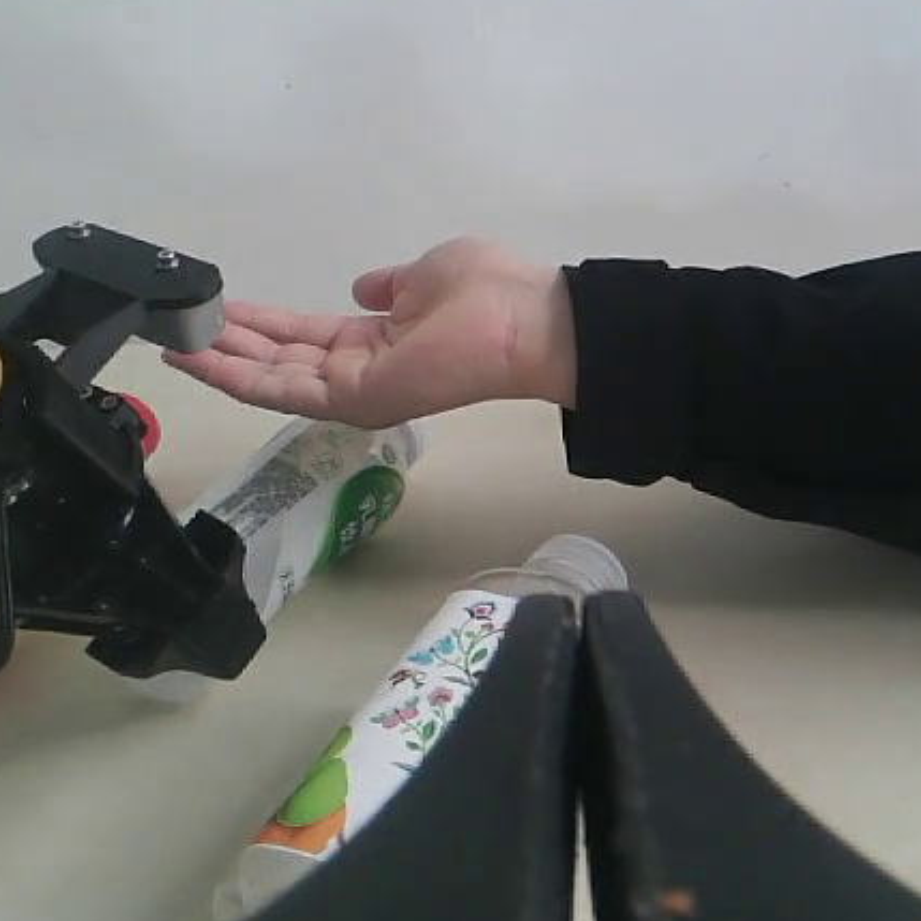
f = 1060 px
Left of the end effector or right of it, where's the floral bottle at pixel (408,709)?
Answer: left
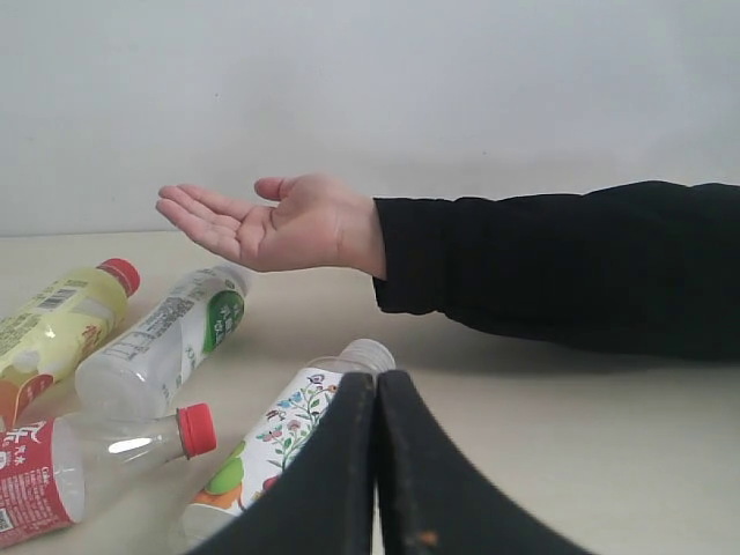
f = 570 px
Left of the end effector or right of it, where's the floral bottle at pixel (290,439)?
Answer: left
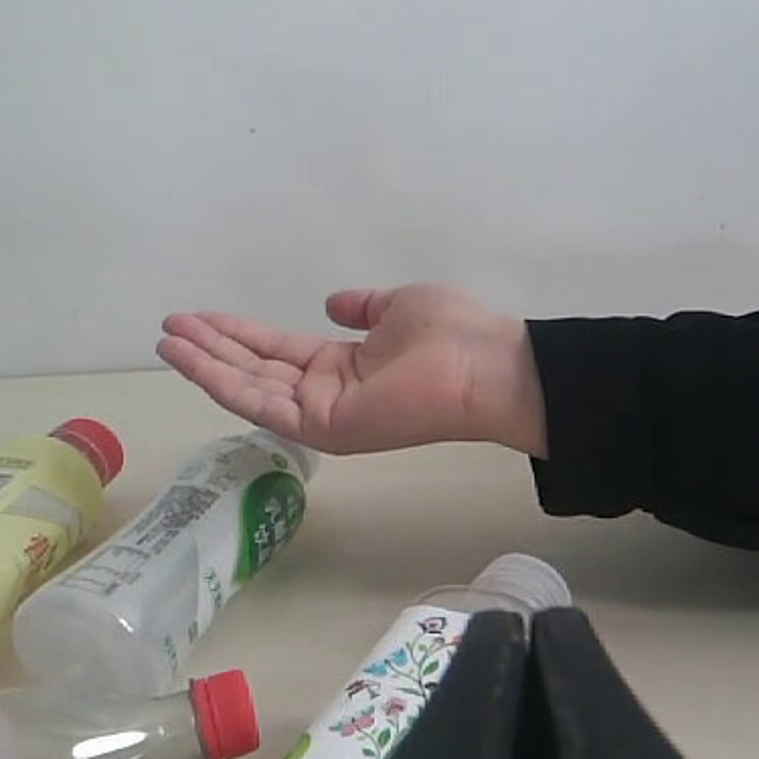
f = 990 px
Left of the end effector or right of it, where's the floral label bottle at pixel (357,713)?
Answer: left
